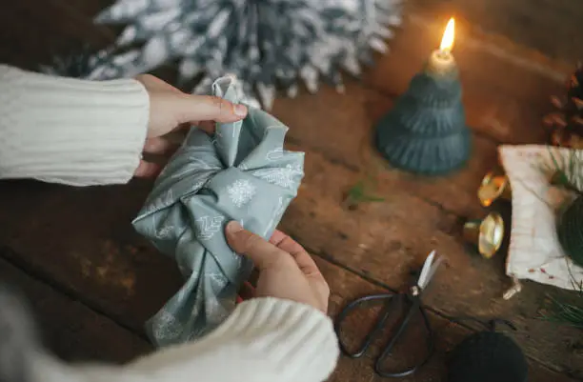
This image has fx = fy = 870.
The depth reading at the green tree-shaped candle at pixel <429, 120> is 985 millimetres.
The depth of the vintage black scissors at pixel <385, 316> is 904 millimetres.
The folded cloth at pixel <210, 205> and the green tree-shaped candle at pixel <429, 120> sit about 284 millimetres from each other.
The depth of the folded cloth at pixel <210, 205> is 857 millimetres.
